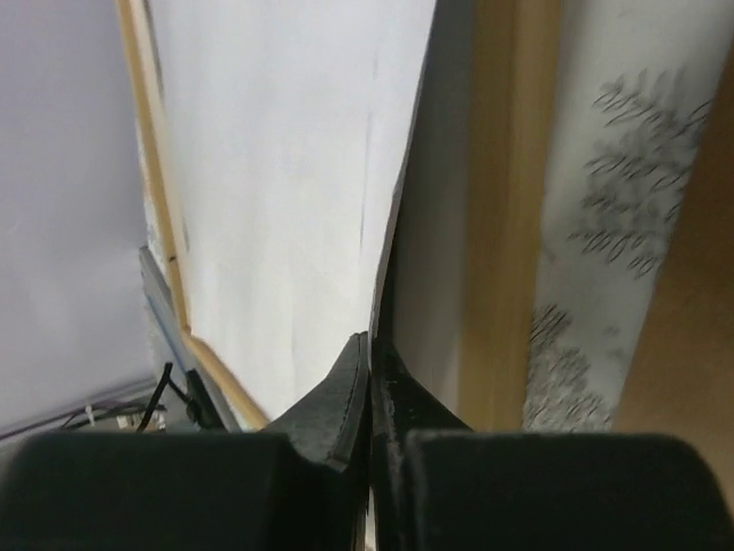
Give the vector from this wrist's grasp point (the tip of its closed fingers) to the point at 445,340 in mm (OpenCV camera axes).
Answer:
(26, 3, 24)

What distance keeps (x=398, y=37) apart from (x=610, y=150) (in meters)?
0.083

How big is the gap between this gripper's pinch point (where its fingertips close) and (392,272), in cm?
5.0

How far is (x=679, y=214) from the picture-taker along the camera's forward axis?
10.6 centimetres

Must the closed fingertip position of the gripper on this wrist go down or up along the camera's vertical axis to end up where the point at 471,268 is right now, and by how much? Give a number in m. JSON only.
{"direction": "up", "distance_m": 0.022}

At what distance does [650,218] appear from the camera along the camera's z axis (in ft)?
0.367

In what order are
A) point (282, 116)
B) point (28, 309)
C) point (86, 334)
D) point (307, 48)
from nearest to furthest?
point (307, 48)
point (282, 116)
point (28, 309)
point (86, 334)

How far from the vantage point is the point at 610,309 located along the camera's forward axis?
125 millimetres

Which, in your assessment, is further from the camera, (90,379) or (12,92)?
(90,379)

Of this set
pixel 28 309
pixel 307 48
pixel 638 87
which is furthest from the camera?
pixel 28 309

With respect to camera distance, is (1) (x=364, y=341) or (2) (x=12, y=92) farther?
(2) (x=12, y=92)

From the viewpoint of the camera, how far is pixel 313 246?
0.248 meters

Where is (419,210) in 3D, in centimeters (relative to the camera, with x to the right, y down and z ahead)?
(1.8, -2.2, 17.2)

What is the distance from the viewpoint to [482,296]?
0.502 feet

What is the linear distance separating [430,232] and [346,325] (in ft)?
0.270

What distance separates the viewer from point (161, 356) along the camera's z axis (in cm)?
72.9

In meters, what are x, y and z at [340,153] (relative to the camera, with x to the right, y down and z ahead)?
(-0.011, -0.051, 0.209)

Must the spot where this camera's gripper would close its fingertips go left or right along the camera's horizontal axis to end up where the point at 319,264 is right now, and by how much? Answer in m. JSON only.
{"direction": "left", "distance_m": 0.025}

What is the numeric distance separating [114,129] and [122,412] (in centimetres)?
48.1

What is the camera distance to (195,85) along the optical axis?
337mm

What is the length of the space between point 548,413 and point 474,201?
6.9 centimetres

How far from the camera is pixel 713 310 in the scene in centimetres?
10.5

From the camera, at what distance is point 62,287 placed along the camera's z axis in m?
0.654

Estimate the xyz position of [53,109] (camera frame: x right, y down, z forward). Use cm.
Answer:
(-32.5, -17.2, 51.6)

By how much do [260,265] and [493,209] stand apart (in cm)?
20.0

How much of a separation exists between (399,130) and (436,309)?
0.063m

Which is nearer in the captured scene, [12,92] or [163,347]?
[12,92]
